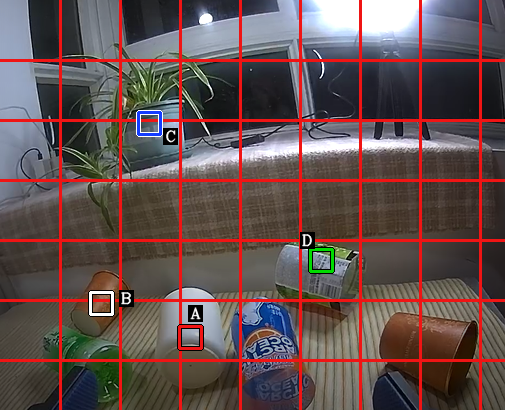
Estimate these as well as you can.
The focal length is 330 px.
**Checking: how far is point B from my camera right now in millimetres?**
422 millimeters

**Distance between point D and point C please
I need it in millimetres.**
396 millimeters

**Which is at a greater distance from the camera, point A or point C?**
Point C

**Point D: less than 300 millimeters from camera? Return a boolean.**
False

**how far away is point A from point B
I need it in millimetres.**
211 millimeters

